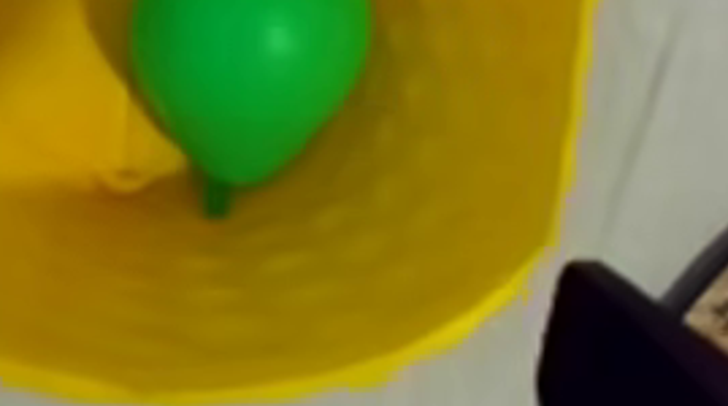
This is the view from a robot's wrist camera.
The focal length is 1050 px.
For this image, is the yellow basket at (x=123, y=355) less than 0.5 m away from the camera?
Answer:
Yes.
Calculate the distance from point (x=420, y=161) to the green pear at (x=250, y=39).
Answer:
0.059 m.
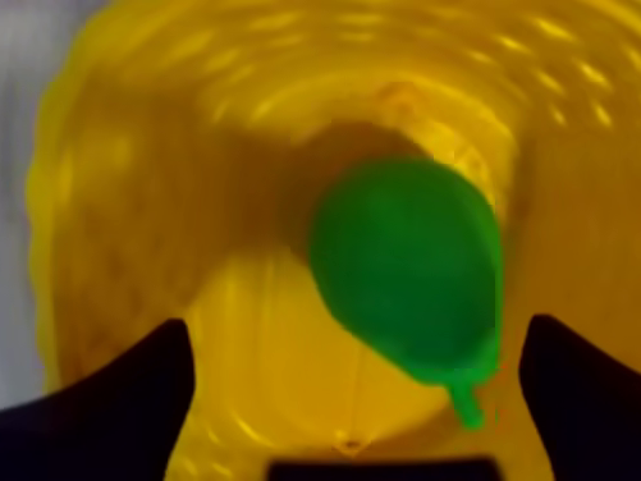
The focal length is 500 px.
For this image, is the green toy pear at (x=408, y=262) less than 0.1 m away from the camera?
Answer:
No.
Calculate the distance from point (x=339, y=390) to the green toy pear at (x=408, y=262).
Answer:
0.080 m.
